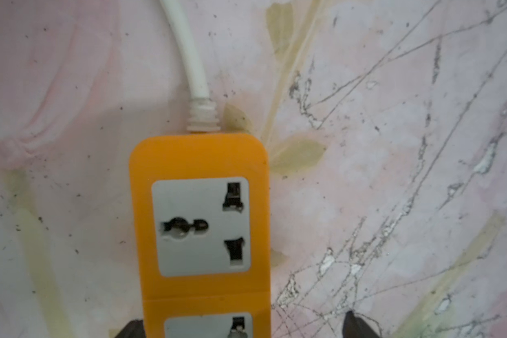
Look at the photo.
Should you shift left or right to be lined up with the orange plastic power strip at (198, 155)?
Left.
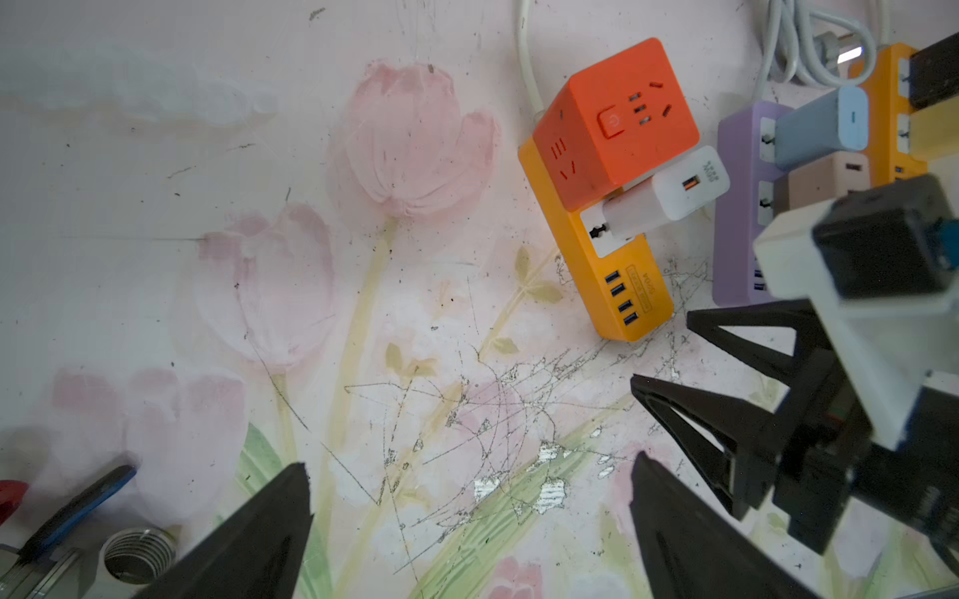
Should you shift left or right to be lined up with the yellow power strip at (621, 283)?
Right.
